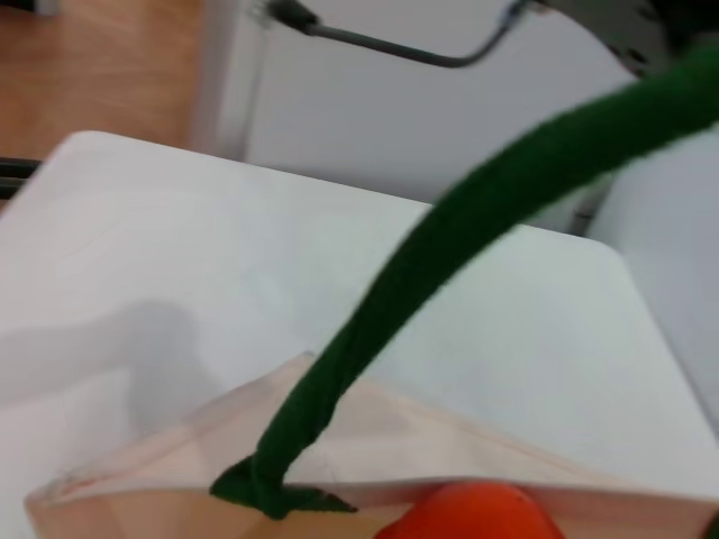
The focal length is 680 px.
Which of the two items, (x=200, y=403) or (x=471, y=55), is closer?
(x=200, y=403)

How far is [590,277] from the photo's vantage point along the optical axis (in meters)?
0.679

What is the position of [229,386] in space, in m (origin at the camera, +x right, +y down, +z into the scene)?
(-0.089, 0.075, 0.441)

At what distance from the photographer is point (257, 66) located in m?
0.643

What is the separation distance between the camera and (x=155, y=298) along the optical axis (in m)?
0.490

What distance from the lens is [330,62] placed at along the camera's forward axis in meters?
0.645

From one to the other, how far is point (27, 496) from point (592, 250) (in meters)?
0.577

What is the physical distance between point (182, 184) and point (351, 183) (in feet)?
0.608

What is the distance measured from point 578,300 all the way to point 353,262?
21.9 cm

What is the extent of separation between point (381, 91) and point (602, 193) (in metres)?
0.291

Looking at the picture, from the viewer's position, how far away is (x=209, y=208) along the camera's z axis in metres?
0.600

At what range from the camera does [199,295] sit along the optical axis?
0.504 m

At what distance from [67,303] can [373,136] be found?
0.350 metres

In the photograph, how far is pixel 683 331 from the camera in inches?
23.73

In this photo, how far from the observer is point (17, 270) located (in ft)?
1.552

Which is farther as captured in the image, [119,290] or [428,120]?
[428,120]

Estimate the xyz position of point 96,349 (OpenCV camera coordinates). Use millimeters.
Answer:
(-173, 50, 437)

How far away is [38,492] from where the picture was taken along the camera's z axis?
347mm

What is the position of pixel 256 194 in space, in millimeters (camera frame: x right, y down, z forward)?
(-103, -72, 637)

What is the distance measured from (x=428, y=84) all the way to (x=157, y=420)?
41.7cm
